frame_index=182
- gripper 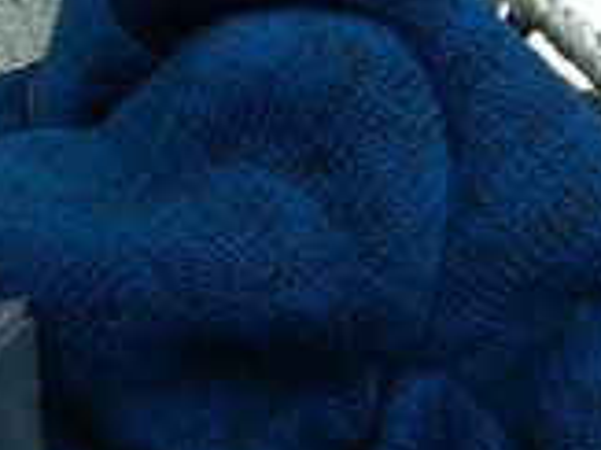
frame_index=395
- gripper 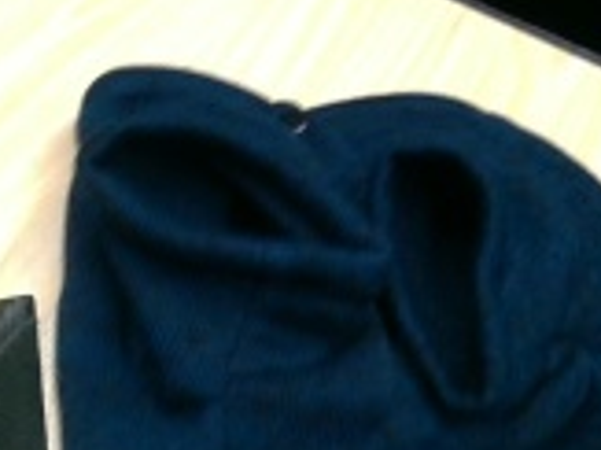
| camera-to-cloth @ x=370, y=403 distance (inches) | 8.7 |
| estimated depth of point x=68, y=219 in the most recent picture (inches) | 9.7 |
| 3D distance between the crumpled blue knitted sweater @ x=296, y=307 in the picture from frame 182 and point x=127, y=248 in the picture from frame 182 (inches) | 0.8 |
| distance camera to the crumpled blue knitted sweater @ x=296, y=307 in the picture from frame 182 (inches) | 3.5 |
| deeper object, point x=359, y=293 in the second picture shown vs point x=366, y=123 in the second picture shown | point x=366, y=123 in the second picture shown |
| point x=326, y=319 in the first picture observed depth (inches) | 3.6 |
